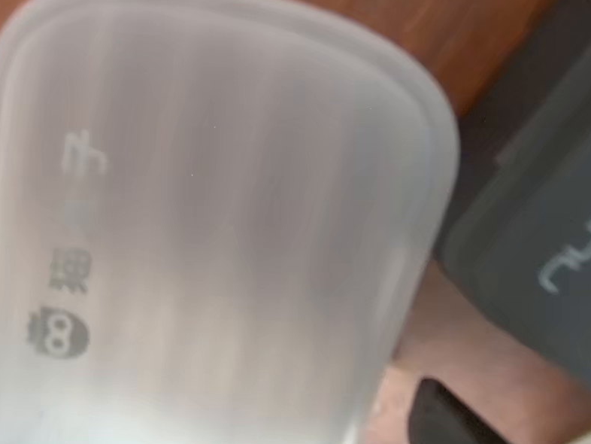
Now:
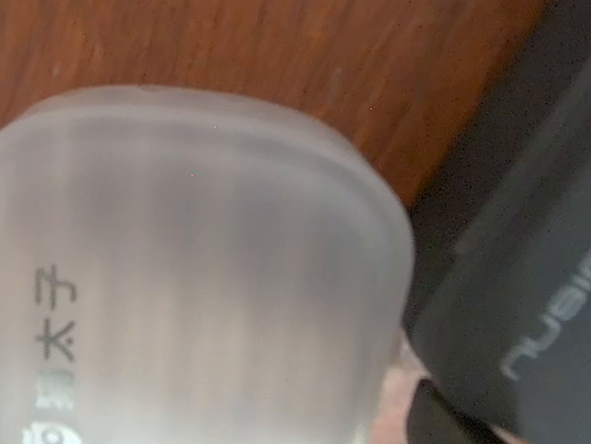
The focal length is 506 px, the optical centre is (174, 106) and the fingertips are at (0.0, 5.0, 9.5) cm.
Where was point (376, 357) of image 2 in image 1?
[401, 285]
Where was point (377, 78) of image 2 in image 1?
out of view
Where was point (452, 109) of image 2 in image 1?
[501, 31]
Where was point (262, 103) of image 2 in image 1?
[309, 4]
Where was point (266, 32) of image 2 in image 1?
out of view
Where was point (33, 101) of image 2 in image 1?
out of view
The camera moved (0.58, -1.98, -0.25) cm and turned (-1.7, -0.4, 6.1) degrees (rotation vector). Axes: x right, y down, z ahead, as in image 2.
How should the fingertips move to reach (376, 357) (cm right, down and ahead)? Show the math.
Same point in image 1: (401, 285)
Lens distortion: small
Without the rotation = (401, 285) rotated by (1.7, 0.4, -6.1) degrees = (420, 244)
Shift in y = 244 − 357 = -113 px
Pixels from centre = 244 − 106 = 138 px
Depth = (focal length × move down − pixels from centre × move ahead) ÷ shift = (506 × (-1.98) − 138 × (-0.25)) ÷ (-113) = (-1001.88 − (-34.5)) ÷ (-113) = -967.38 ÷ (-113) = 8.6 cm
Right of the camera ≈ 3.4 cm
Down from the camera ≈ 4.0 cm
From the fingertips = (right, down, depth) − fingertips = (3.4, 4.0, 8.6) − (0.0, 5.0, 9.5) = (3.4, -1.0, -0.9) cm
Would the fingertips close on that exact spot? maybe
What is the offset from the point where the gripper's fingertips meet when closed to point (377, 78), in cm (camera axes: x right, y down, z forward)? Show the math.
Same point in image 1: out of view, so can't triangulate
Estimated depth ≈ 8.6 cm
Right of the camera = (x − centre x) × depth ÷ focal length = (377 − 174) × 8.6 ÷ 506 = 3.5 cm
Down from the camera = (y − centre y) × depth ÷ focal length = (78 − 106) × 8.6 ÷ 506 = -0.5 cm
From the fingertips = (right, down, depth) − fingertips = (3.5, -0.5, 8.6) − (0.0, 5.0, 9.5) = (3.5, -5.5, -0.9) cm
Would the fingertips close on that exact spot? no
